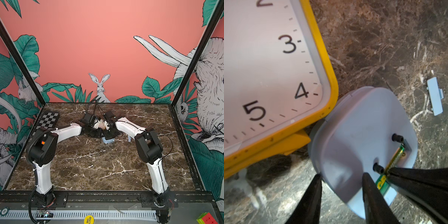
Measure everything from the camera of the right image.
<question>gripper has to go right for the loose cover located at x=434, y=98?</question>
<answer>yes</answer>
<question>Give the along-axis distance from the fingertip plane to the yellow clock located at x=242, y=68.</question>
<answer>around 1.1 centimetres</answer>
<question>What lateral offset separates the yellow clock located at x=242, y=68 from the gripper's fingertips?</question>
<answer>5.6 centimetres to the left</answer>
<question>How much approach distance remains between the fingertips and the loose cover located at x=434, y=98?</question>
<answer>around 12.4 centimetres</answer>
